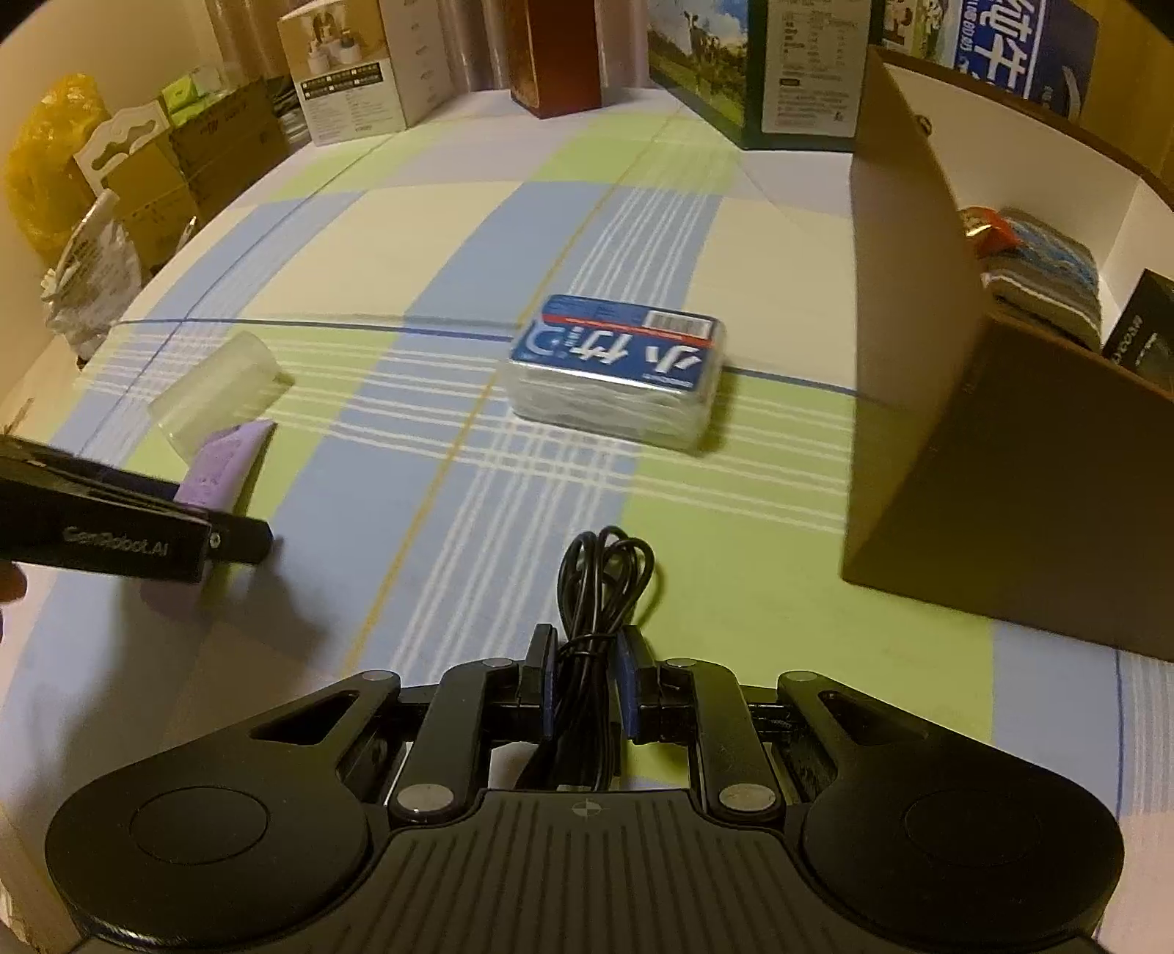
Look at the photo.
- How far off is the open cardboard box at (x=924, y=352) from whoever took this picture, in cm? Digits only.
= 11.9
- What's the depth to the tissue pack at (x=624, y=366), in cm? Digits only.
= 19.9
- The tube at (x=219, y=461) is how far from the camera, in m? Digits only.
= 0.213
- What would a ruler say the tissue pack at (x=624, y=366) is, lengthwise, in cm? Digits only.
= 8.1
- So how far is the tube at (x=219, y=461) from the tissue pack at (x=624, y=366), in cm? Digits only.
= 18.7
